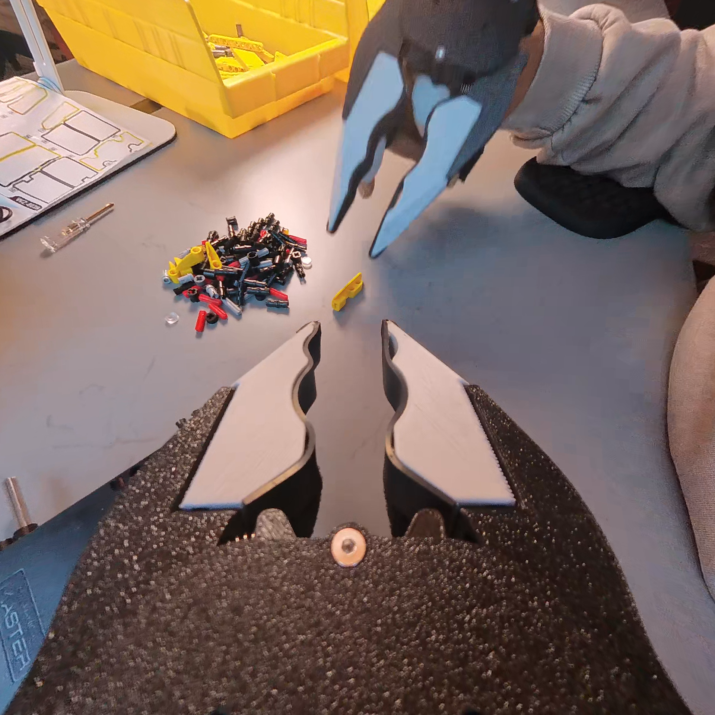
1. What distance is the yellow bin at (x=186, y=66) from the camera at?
11.1 inches
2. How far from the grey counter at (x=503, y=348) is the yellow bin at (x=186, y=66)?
15.1 inches
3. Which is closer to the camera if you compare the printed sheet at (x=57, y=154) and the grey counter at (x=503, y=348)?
The grey counter
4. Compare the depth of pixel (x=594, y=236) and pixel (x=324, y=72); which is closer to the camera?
Pixel (x=594, y=236)
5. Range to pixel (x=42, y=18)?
71.3 inches
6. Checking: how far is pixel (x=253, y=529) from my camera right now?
2.5 inches
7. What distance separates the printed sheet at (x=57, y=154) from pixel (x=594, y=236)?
19.8 inches
